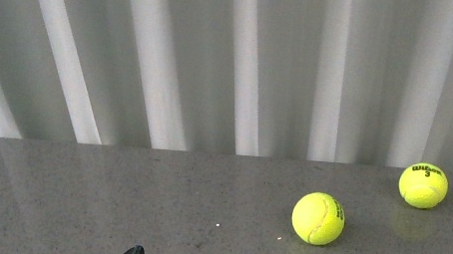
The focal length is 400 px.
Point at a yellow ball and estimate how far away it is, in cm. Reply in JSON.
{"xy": [423, 184], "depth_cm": 57.8}
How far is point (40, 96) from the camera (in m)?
0.720
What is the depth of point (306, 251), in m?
0.506
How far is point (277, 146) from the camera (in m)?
0.720
